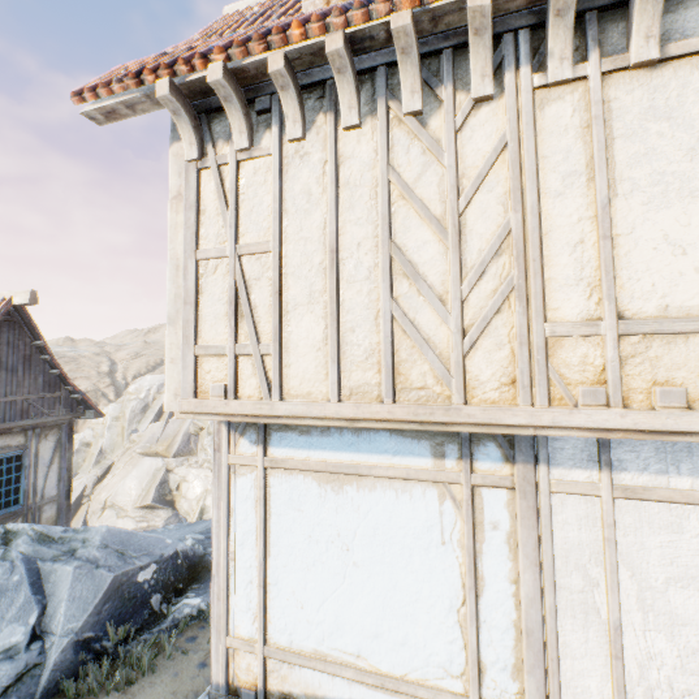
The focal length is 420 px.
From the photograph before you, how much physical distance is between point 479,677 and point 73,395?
36.4ft

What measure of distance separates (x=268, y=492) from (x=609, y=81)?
14.5 feet

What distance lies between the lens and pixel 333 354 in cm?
339

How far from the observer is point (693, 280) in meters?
2.69

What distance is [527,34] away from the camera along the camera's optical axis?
2.97 m

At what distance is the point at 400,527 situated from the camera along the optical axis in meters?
3.83

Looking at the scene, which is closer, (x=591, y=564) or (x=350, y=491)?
(x=591, y=564)

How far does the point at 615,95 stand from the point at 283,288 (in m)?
2.78

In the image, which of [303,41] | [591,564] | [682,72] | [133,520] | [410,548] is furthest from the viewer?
[133,520]

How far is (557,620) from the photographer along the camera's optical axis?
3.43 m

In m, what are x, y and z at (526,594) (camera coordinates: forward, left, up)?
(3.47, -1.39, -1.93)

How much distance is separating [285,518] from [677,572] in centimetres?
316

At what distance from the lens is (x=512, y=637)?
354 centimetres

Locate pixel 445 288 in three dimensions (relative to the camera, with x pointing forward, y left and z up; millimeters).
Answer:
(3159, -722, 471)

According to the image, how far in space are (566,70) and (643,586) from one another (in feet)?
12.3

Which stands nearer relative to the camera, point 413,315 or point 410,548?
point 413,315

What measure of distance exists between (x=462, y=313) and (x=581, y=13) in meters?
2.24

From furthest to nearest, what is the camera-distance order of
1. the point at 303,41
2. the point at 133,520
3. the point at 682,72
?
the point at 133,520 → the point at 303,41 → the point at 682,72

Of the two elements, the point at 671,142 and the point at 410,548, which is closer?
the point at 671,142

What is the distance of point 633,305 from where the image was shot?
278cm

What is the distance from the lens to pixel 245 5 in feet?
20.1

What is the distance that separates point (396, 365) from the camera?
327cm

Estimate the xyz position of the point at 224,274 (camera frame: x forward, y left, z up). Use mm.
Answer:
(3785, 1164, 708)
